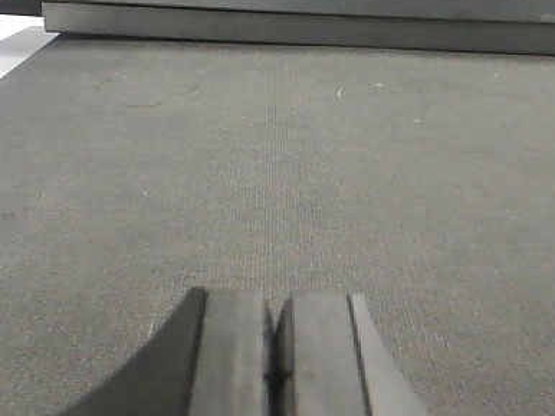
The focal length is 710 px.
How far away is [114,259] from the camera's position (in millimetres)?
417

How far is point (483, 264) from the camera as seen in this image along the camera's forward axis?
434 mm

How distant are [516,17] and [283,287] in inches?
26.42

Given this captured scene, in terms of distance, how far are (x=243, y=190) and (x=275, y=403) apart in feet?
1.41

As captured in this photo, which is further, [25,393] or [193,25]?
[193,25]

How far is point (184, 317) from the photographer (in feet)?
0.34

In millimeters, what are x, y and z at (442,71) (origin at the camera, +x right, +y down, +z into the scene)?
(197, -164, 853)

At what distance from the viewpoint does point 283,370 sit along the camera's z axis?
95 millimetres

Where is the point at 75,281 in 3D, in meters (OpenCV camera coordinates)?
(-0.112, 0.041, 0.393)

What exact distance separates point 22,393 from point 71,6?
0.72m

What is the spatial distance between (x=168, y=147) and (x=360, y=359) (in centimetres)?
51.0

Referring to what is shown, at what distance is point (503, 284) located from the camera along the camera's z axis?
414 mm

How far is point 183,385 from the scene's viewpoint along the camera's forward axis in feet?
0.28

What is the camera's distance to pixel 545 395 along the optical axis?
1.072 ft

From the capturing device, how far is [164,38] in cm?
93.9

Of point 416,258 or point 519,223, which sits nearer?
point 416,258

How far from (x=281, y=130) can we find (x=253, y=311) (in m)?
0.54

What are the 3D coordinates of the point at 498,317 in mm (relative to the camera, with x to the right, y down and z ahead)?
(116, 58, 381)

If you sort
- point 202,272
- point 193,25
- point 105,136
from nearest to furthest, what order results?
point 202,272 → point 105,136 → point 193,25

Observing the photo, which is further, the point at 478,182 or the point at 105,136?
the point at 105,136

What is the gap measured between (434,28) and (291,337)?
2.937 feet

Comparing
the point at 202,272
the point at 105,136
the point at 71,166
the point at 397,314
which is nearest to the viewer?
the point at 397,314

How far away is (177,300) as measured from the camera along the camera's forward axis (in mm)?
383
